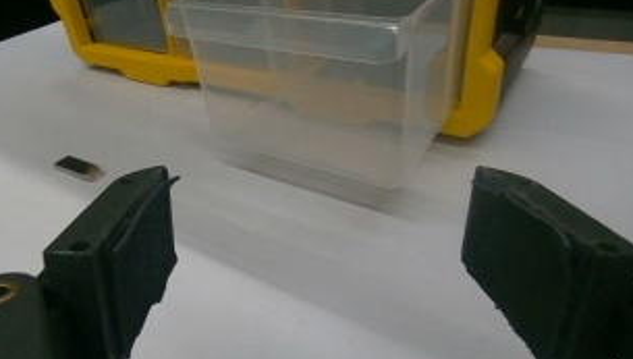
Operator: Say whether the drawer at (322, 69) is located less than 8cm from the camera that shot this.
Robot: no
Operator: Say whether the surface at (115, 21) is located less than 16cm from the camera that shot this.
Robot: no
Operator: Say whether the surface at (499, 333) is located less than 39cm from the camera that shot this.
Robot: yes
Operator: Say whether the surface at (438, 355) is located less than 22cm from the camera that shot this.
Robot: yes
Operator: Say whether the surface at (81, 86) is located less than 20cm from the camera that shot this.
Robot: no
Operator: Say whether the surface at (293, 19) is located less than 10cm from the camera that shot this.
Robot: no
